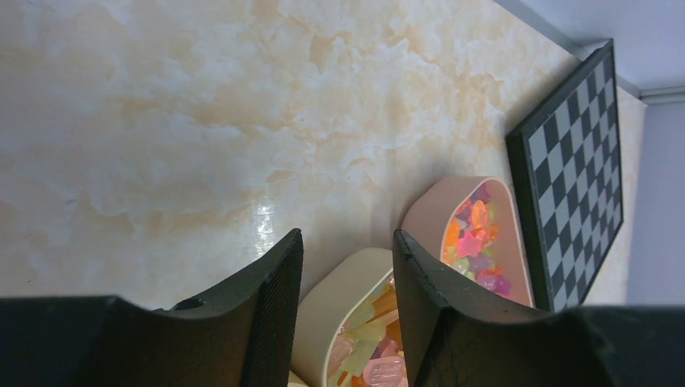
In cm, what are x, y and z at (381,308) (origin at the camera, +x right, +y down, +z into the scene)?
(2.0, 6.9, 21.0)

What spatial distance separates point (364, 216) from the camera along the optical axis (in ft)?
0.777

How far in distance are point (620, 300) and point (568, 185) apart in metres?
0.514

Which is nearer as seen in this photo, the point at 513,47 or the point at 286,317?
the point at 286,317

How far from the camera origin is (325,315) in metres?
0.181

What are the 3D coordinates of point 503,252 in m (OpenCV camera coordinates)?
(0.138, 0.053, 0.309)

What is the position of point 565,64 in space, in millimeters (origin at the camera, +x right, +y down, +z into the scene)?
(276, -165, 438)

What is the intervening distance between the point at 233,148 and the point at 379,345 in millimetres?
145

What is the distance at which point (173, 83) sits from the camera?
0.506 feet

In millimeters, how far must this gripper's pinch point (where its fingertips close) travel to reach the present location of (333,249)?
75

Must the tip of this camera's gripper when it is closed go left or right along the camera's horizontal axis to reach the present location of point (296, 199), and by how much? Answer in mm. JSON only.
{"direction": "left", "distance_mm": 30}

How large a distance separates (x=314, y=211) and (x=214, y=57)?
0.322 ft

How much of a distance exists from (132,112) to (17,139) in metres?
0.038

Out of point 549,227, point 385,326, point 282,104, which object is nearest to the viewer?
point 282,104

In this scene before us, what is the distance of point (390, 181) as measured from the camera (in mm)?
250

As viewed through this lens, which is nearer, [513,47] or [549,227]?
[513,47]

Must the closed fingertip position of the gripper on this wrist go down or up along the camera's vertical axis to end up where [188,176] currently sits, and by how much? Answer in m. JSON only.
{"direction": "up", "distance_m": 0.027}

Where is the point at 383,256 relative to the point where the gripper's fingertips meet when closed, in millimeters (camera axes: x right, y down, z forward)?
(21, 18, 60)

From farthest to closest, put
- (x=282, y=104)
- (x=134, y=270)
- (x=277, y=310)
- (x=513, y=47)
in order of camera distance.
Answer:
(x=513, y=47), (x=282, y=104), (x=134, y=270), (x=277, y=310)

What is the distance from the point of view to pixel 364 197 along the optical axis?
0.772ft

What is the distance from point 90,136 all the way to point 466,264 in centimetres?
27.9

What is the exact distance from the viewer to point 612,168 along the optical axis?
1.779 feet

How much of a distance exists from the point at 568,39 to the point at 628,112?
32.8cm

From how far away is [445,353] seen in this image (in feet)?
0.224

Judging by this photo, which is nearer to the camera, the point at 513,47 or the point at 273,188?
the point at 273,188

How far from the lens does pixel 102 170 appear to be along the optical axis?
0.461 feet

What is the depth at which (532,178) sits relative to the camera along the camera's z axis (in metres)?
0.353
